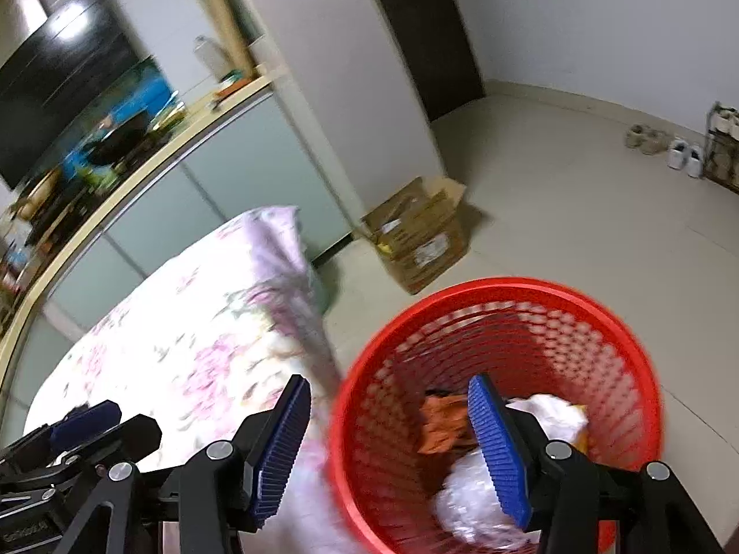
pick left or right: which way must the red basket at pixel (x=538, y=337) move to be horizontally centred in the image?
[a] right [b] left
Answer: [b] left
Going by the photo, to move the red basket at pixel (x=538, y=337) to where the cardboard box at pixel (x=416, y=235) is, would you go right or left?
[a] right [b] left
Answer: [b] left
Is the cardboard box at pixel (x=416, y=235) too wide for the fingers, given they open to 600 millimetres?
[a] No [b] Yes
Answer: [a] No
